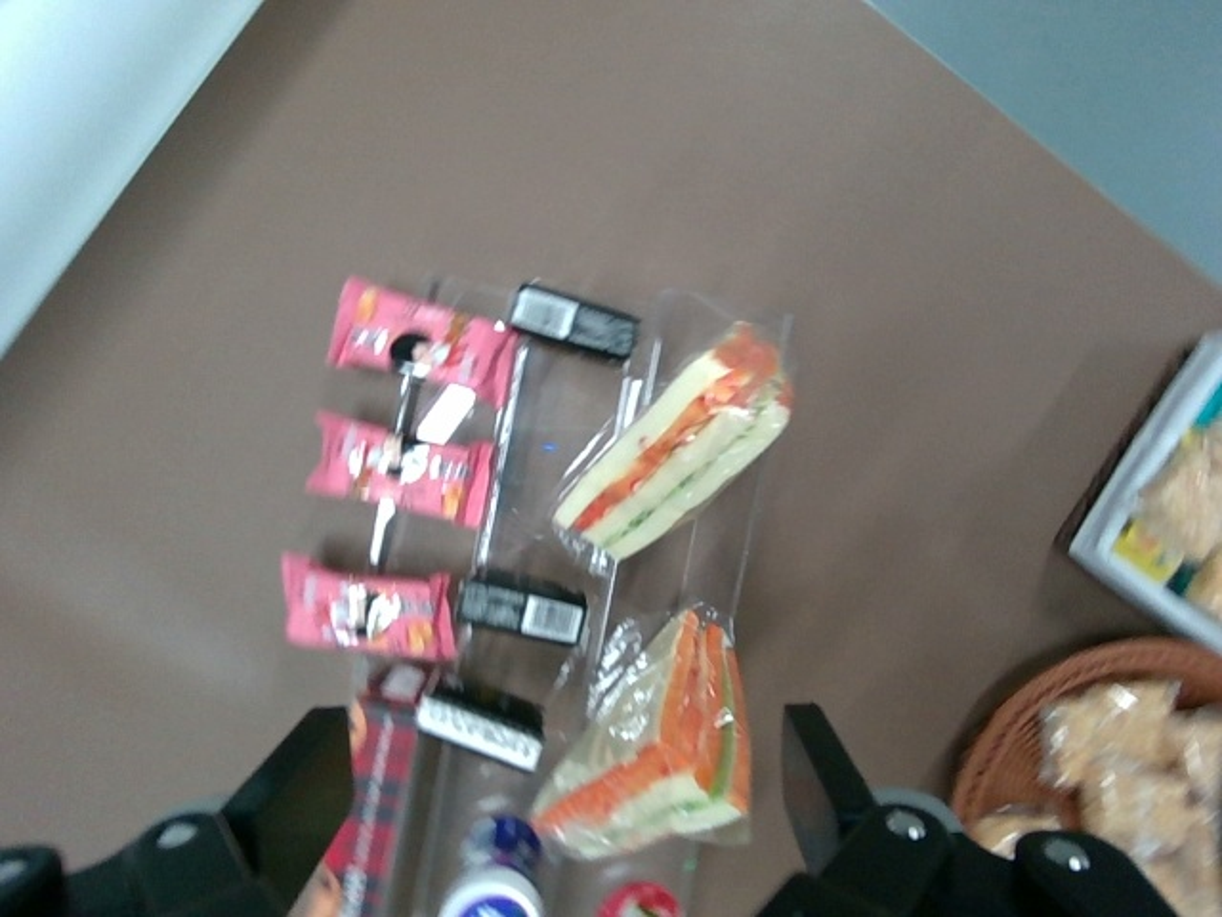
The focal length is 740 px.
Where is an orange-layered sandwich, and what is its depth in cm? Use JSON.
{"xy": [661, 742], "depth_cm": 32.4}
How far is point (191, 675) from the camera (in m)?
0.555
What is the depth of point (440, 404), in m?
0.553
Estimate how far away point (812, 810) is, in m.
0.115
